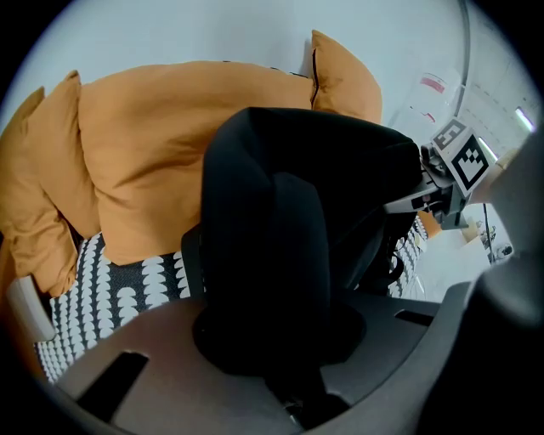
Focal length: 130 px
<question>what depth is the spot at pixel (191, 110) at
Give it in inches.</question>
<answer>Looks like 6 inches.</answer>
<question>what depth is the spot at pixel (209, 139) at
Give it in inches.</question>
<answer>Looks like 7 inches.</answer>
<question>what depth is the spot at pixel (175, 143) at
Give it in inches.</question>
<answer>Looks like 6 inches.</answer>
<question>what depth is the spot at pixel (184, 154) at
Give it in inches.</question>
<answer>Looks like 7 inches.</answer>
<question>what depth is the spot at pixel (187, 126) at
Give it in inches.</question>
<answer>Looks like 6 inches.</answer>
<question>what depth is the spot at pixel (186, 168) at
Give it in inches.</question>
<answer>Looks like 7 inches.</answer>
